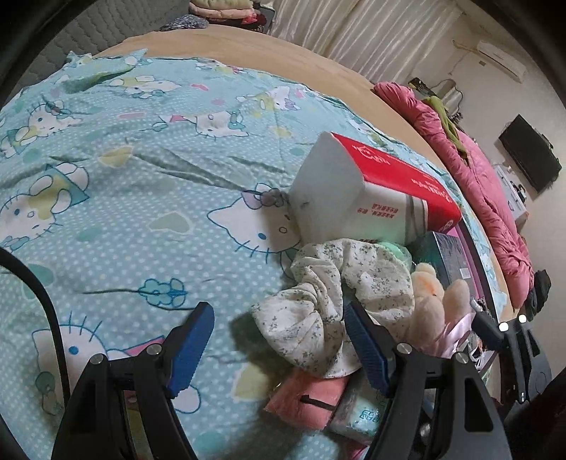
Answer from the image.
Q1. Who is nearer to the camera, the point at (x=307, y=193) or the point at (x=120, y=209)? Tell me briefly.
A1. The nearer one is the point at (x=120, y=209).

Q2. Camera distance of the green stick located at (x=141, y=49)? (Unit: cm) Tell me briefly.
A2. I can't see the green stick here.

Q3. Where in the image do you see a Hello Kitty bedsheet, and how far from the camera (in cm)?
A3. (x=141, y=176), 14.6 centimetres

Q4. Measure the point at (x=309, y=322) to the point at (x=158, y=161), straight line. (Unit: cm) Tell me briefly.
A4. roughly 17.2 centimetres

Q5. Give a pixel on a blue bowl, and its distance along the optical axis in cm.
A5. This image doesn't seem to have a blue bowl in it.

